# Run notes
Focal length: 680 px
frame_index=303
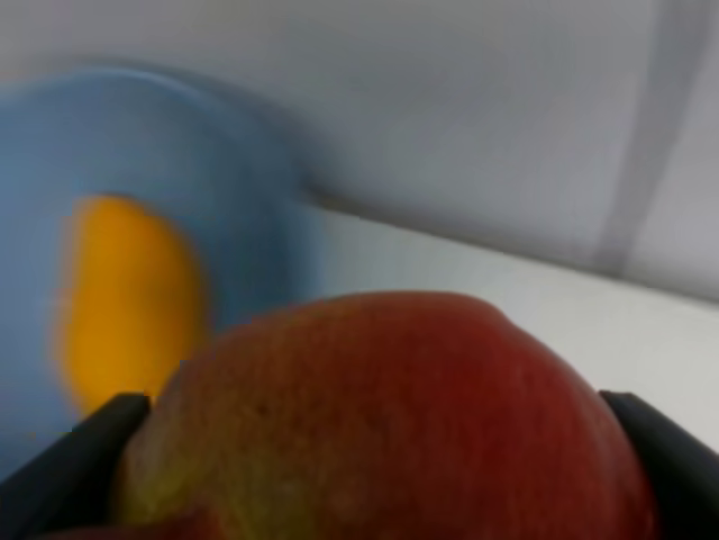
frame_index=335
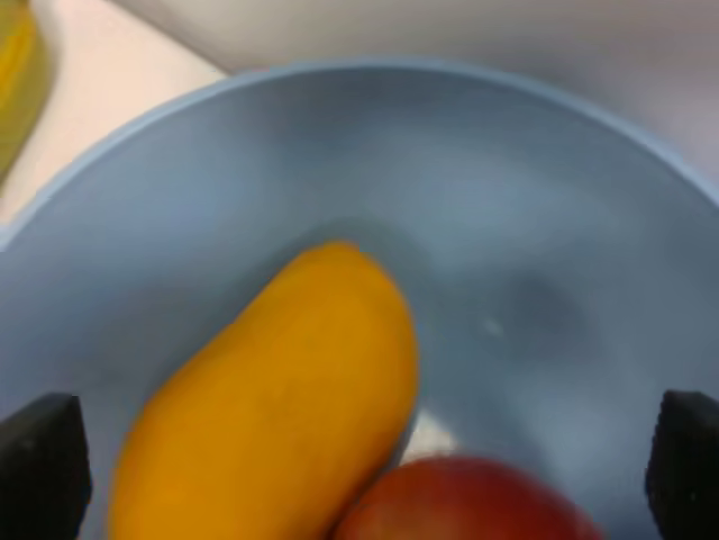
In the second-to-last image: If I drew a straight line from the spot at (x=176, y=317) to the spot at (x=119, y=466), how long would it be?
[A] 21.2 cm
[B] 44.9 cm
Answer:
A
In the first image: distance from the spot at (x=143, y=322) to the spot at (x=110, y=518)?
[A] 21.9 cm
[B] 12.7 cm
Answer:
A
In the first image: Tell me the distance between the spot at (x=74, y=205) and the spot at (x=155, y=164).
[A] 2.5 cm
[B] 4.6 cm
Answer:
B
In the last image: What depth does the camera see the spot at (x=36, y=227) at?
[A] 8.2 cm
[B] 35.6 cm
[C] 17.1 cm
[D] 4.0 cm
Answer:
C
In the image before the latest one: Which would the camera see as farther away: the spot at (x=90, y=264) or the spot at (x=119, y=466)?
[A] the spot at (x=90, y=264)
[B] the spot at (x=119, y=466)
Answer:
A
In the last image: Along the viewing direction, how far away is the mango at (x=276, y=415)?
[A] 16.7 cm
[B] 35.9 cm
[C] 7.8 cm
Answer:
A
